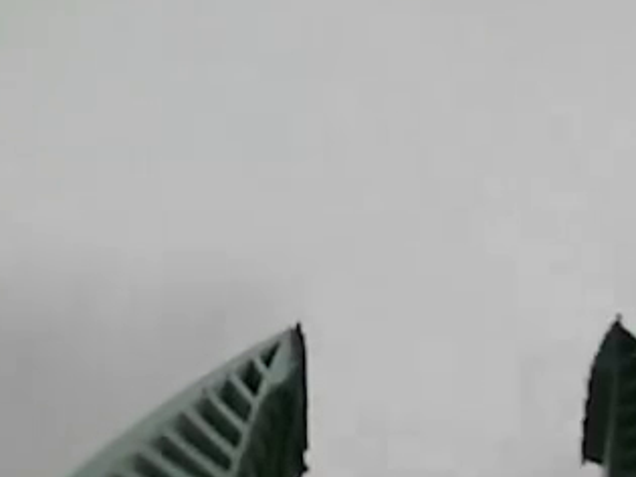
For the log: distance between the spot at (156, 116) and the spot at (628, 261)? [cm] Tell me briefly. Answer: The estimated distance from the spot at (628, 261) to the spot at (156, 116) is 14.2 cm.
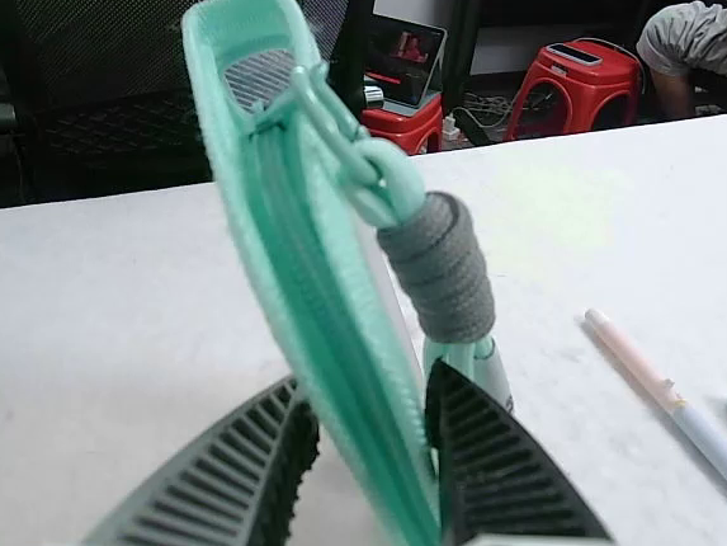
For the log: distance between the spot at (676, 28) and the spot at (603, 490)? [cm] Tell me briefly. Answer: The estimated distance from the spot at (603, 490) to the spot at (676, 28) is 164.9 cm.
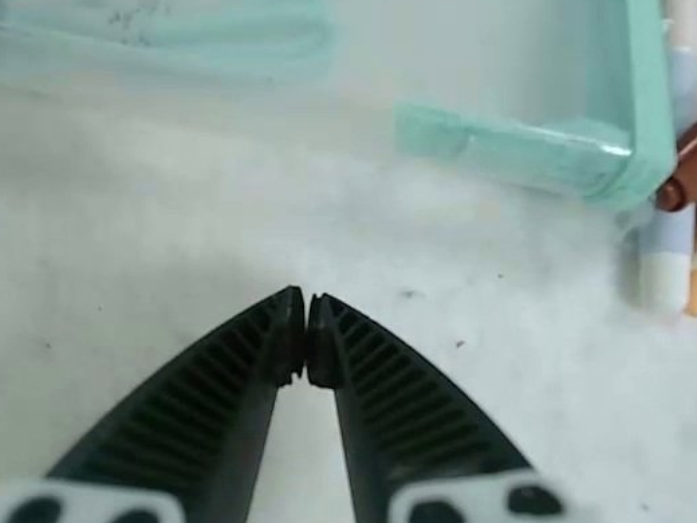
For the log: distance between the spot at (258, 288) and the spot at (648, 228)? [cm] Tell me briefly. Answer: The estimated distance from the spot at (648, 228) to the spot at (258, 288) is 11.8 cm.
